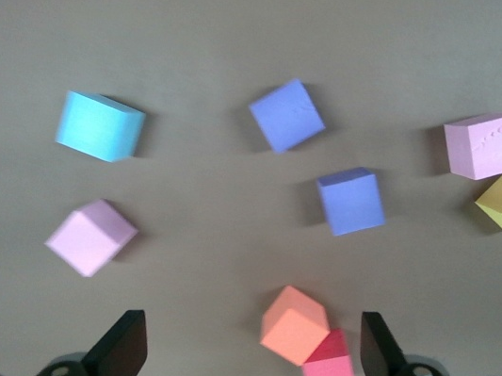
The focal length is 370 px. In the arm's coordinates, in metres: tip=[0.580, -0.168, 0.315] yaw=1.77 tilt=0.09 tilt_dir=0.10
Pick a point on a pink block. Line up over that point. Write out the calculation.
Pink block: at (485, 143)
Spot straight below the gripper: (270, 198)
Offset right in the image ≈ 0.240 m
Offset up in the image ≈ 0.070 m
Image right, in the arm's axes = (cos(yaw), sin(yaw)) = (cos(1.77), sin(1.77)) = (-0.198, 0.980)
Image up, in the arm's axes = (-sin(yaw), cos(yaw)) = (-0.980, -0.198)
Move = offset right × image right + offset up × image up = 0.240 × (-0.198, 0.980) + 0.070 × (-0.980, -0.198) = (-0.116, 0.221) m
New position = tip + move = (0.580, -0.168) + (-0.116, 0.221) = (0.464, 0.053) m
Distance to move = √((-0.116)² + 0.221²) = 0.250 m
Lined up before the move (within 0.02 m)? 0.250 ≥ 0.02, so no
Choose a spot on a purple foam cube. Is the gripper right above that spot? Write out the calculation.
Purple foam cube: at (286, 115)
Spot straight below the gripper: (270, 198)
Offset right in the image ≈ 0.021 m
Offset up in the image ≈ 0.104 m
Image right, in the arm's axes = (cos(yaw), sin(yaw)) = (cos(1.77), sin(1.77)) = (-0.198, 0.980)
Image up, in the arm's axes = (-sin(yaw), cos(yaw)) = (-0.980, -0.198)
Move = offset right × image right + offset up × image up = 0.021 × (-0.198, 0.980) + 0.104 × (-0.980, -0.198) = (-0.106, 0.000) m
New position = tip + move = (0.580, -0.168) + (-0.106, 0.000) = (0.474, -0.168) m
Distance to move = √((-0.106)² + 0.000²) = 0.106 m
Lined up (within 0.02 m)? 0.106 ≥ 0.02, so no
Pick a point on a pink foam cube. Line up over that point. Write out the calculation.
Pink foam cube: at (94, 233)
Spot straight below the gripper: (270, 198)
Offset right in the image ≈ -0.205 m
Offset up in the image ≈ -0.026 m
Image right, in the arm's axes = (cos(yaw), sin(yaw)) = (cos(1.77), sin(1.77)) = (-0.198, 0.980)
Image up, in the arm's axes = (-sin(yaw), cos(yaw)) = (-0.980, -0.198)
Move = offset right × image right + offset up × image up = -0.205 × (-0.198, 0.980) + (-0.026) × (-0.980, -0.198) = (0.066, -0.196) m
New position = tip + move = (0.580, -0.168) + (0.066, -0.196) = (0.646, -0.364) m
Distance to move = √(0.066² + (-0.196)²) = 0.207 m
Lined up before the move (within 0.02 m)? 0.207 ≥ 0.02, so no
